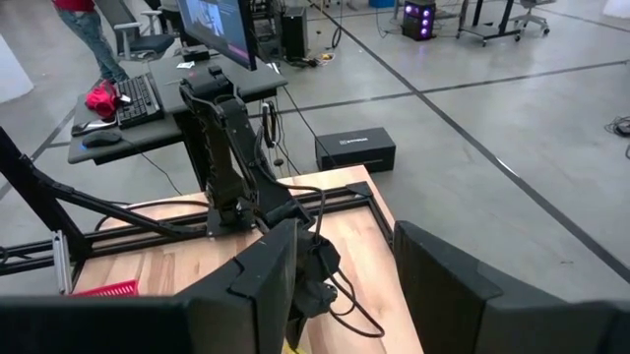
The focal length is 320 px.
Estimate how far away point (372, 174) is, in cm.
229.5
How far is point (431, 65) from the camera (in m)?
3.81
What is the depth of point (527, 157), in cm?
237.6
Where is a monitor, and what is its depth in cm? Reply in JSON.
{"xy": [218, 19], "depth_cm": 101.3}
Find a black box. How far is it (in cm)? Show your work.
Location: (359, 147)
Endpoints: (315, 149), (395, 149)
Apparent span = 395 - 315 = 80 px
Actual span ~ 54.9 cm
Distance = focal length * actual span / apparent span = 320 * 54.9 / 80 = 219.6 cm
